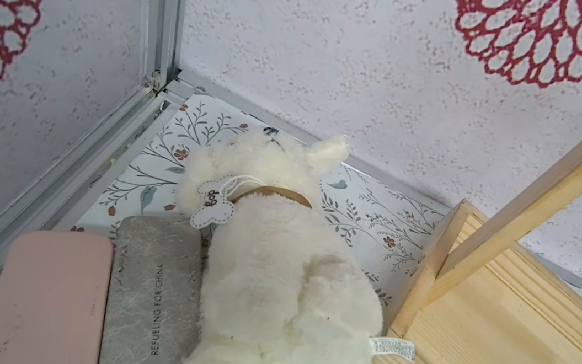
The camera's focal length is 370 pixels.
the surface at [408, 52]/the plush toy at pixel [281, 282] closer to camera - The plush toy at pixel [281, 282].
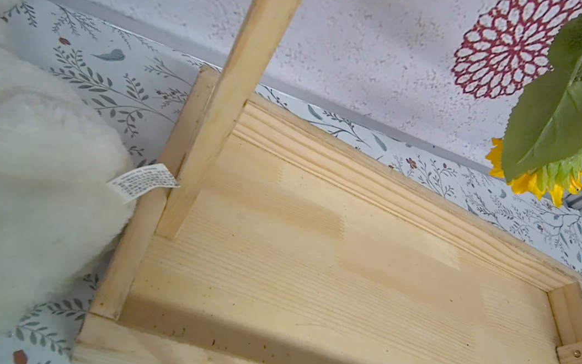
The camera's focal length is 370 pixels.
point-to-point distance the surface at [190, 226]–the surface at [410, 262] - 24.0 cm.
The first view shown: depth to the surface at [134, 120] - 46.3 cm.
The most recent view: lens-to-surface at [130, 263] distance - 22.4 cm.
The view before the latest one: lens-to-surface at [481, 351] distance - 37.1 cm.
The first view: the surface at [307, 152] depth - 38.8 cm.
